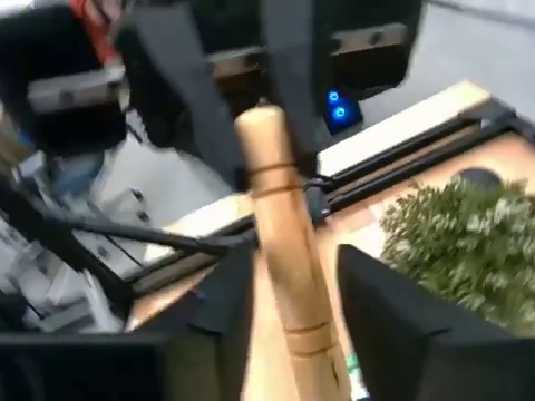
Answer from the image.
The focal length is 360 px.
the wooden handle offset left or right of the gripper: left by 0.5 cm
required vertical end effector shift to the wooden handle, wrist frame: up by 1.2 cm
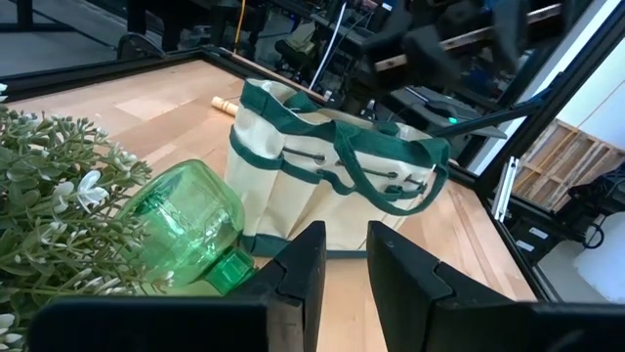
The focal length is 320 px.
the green strap at <348, 131> offset left or right of the gripper: right by 1.4 cm
required vertical end effector shift to the green strap at <348, 131>, wrist frame: up by 0.8 cm
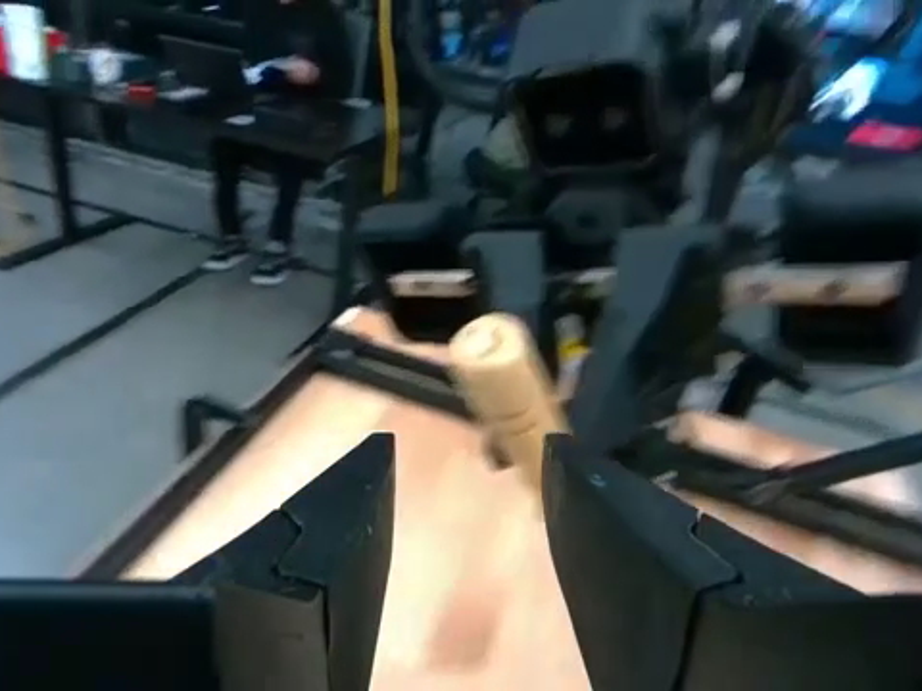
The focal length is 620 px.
the wooden handle at <500, 375> offset left or right of the gripper: right by 1.0 cm
required vertical end effector shift to the wooden handle at <500, 375>, wrist frame: up by 0.4 cm
